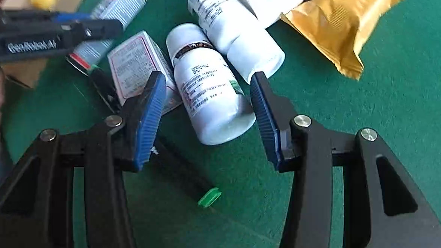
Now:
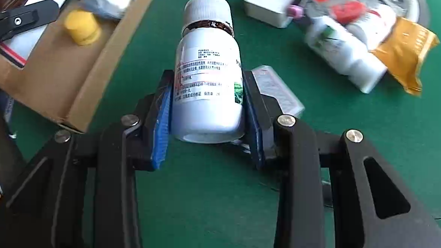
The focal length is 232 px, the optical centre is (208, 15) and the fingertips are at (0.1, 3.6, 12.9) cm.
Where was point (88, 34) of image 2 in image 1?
[48, 3]
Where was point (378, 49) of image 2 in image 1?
[297, 9]
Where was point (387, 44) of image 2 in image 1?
[313, 2]
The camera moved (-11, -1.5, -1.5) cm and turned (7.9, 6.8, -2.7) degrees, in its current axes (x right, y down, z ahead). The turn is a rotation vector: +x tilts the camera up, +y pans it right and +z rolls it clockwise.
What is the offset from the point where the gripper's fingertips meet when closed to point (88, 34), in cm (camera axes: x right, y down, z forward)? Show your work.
Same point in image 1: (48, 3)
Lens distortion: too large to triangulate
Depth by eye: about 25.9 cm
Right of the camera: about -14.8 cm
Down from the camera: about 2.3 cm
From the fingertips = (right, down, depth) - fingertips = (-14.8, 2.3, 25.9) - (0.1, 3.6, 12.9) = (-14.9, -1.3, 13.0) cm
If I closed now, would that point be between the fingertips? no
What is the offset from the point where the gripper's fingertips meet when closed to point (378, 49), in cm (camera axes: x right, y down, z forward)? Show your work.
Same point in image 1: (297, 9)
Lens distortion: too large to triangulate
Depth by eye: about 17.3 cm
Right of the camera: about 16.0 cm
Down from the camera: about 3.2 cm
From the fingertips = (right, down, depth) - fingertips = (16.0, 3.2, 17.3) - (0.1, 3.6, 12.9) = (15.9, -0.4, 4.4) cm
If I closed now, would that point be between the fingertips? no
